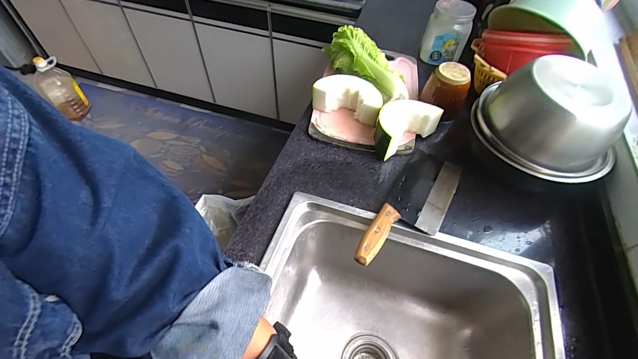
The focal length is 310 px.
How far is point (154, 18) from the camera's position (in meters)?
1.44

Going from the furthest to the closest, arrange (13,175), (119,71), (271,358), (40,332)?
1. (119,71)
2. (271,358)
3. (40,332)
4. (13,175)

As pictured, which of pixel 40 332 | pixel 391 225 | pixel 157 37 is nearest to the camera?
pixel 40 332

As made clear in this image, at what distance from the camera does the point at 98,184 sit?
0.22 meters

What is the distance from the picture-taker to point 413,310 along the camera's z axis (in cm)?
65.5

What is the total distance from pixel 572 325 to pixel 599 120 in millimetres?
310

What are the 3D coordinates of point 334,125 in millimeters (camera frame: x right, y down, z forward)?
(35, -123, 708)

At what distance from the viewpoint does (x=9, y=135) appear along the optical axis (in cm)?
17.2

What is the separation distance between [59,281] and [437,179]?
57.7 centimetres

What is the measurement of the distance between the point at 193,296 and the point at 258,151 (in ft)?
4.84

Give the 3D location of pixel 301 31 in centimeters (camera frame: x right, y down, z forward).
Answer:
(-7.0, -59.7, 126.0)

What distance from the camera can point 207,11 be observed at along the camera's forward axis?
1321mm

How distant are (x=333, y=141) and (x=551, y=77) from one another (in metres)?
0.39

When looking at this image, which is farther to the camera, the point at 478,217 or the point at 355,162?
the point at 355,162

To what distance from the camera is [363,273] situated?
670mm

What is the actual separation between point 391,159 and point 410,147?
0.157ft

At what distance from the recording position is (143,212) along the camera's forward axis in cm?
26.3

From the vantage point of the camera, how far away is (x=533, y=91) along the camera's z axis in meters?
0.52

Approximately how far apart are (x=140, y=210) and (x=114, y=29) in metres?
1.80

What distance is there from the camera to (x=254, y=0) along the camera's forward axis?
120.6 cm

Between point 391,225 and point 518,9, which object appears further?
point 518,9

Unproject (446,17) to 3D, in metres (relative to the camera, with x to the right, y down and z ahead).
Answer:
(0.324, -0.413, 0.796)
